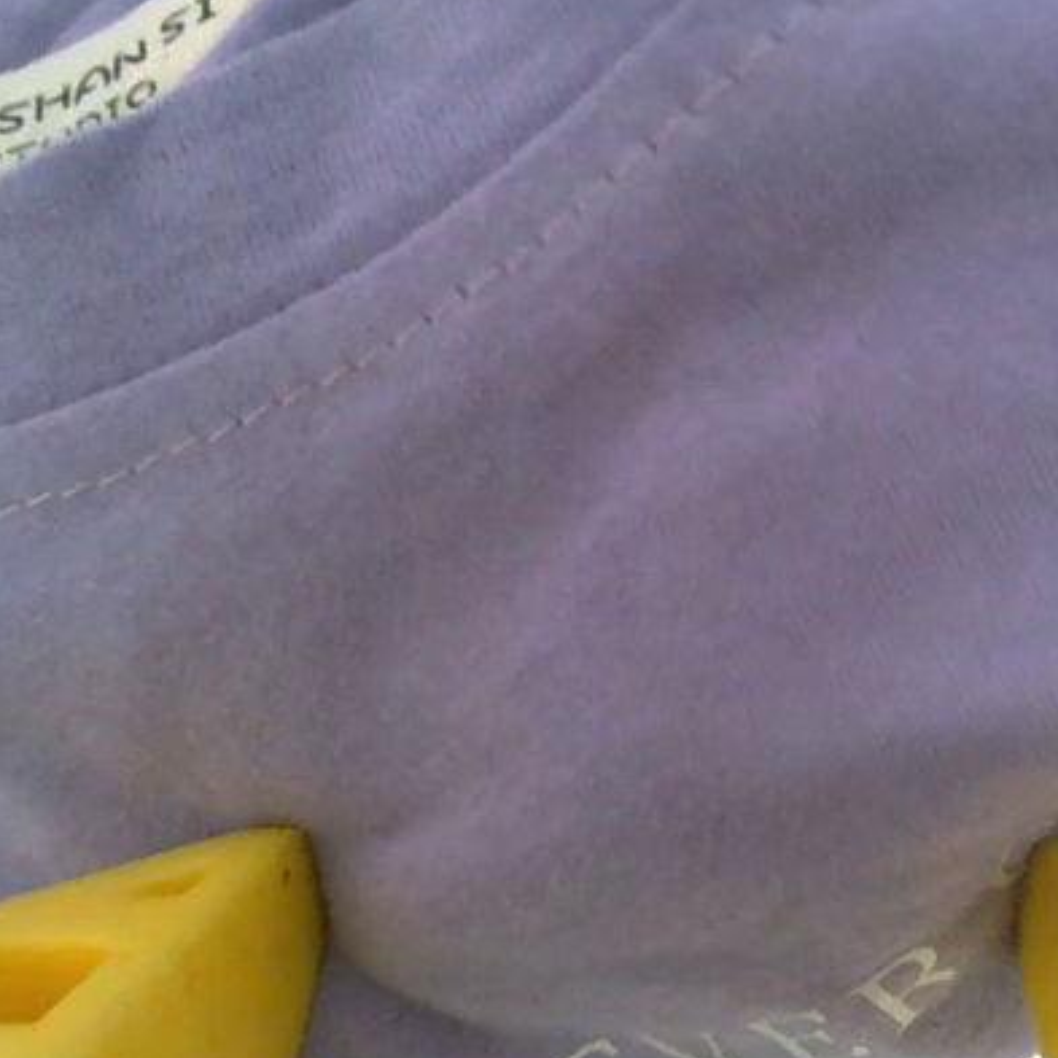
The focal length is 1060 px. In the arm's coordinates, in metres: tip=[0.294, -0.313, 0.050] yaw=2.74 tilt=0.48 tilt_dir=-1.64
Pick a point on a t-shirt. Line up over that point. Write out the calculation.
T-shirt: at (747, 391)
Going straight down, the gripper lands at: (669, 888)
Gap right in the image ~ 0.008 m
Gap up in the image ~ 0.043 m
Image right, in the arm's axes = (cos(yaw), sin(yaw)) = (cos(2.74), sin(2.74)) = (-0.920, 0.391)
Image up, in the arm's axes = (-sin(yaw), cos(yaw)) = (-0.391, -0.920)
Move = gap right * image right + gap up * image up = 0.008 * (-0.920, 0.391) + 0.043 * (-0.391, -0.920) = (-0.024, -0.036) m
New position = tip + move = (0.294, -0.313) + (-0.024, -0.036) = (0.270, -0.349) m
Length of the move = sqrt((-0.024)**2 + (-0.036)**2) = 0.043 m
Already lined up (within 0.02 m)? 0.043 >= 0.02, so no
